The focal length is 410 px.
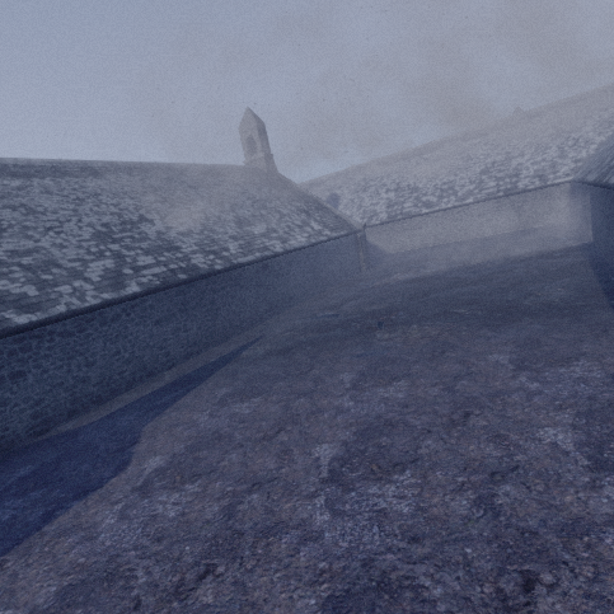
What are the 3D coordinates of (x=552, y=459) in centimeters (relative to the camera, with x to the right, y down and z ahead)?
(315, 199, 536)

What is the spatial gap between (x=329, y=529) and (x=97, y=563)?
309 cm

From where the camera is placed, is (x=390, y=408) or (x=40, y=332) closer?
(x=390, y=408)

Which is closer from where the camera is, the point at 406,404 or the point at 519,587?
the point at 519,587

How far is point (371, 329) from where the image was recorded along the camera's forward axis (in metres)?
13.5

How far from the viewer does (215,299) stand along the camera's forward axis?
1635cm

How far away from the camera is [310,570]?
14.0 ft

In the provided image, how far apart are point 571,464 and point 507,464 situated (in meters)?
0.70

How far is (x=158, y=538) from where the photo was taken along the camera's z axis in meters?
5.22

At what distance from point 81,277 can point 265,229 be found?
36.8 feet

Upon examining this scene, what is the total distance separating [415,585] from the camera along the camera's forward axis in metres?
3.87

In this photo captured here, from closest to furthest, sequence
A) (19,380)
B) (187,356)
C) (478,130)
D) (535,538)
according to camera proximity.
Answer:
(535,538) < (19,380) < (187,356) < (478,130)

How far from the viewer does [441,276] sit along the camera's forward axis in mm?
20506

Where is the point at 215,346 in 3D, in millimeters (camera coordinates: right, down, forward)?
(-3722, 1620, 16059)

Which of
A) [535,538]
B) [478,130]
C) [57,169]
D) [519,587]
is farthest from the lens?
[478,130]

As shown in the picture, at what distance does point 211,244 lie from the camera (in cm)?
1791

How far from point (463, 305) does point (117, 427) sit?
1125 centimetres

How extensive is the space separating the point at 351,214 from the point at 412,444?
36.0 m

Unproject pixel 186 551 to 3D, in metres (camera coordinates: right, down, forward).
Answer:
(-1.54, 3.11, 4.89)

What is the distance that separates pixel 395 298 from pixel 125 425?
12.0 metres

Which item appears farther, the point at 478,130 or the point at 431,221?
the point at 478,130

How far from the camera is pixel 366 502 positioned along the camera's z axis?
204 inches

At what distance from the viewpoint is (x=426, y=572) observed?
13.1 feet
